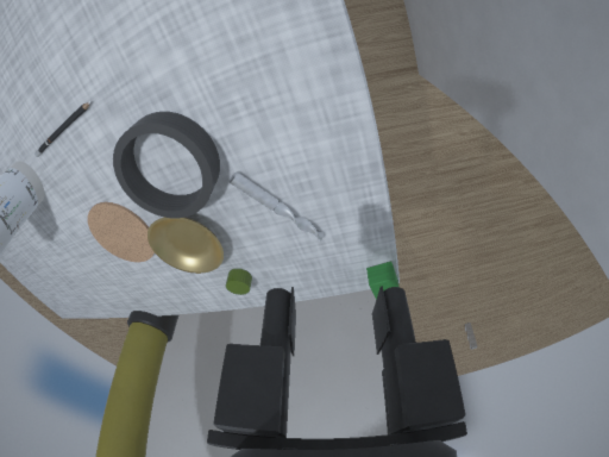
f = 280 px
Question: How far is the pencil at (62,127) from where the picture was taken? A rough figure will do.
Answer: 19 cm.

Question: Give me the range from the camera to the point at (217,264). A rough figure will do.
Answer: 29 cm.

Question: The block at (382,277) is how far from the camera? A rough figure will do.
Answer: 30 cm.

